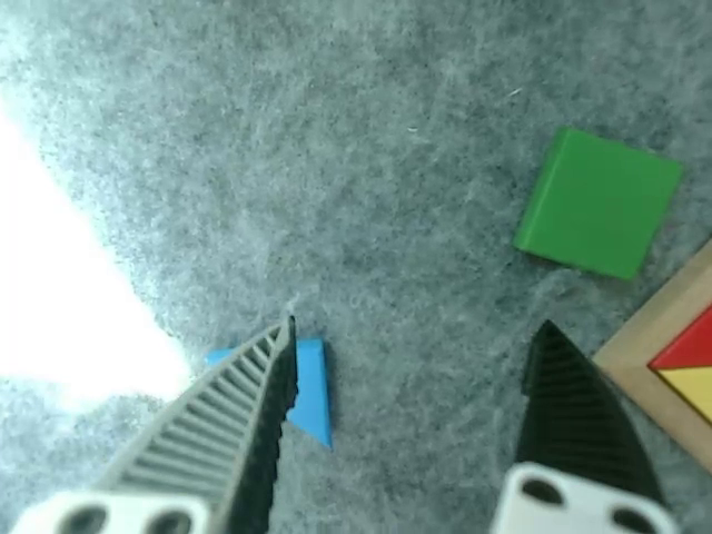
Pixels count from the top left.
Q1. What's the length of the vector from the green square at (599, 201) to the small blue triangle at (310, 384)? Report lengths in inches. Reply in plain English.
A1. Best guess: 3.7 inches.

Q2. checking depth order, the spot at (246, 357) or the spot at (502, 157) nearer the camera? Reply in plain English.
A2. It looks like the spot at (246, 357) is nearer.

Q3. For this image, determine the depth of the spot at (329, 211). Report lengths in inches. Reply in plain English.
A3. Close to 5.9 inches.

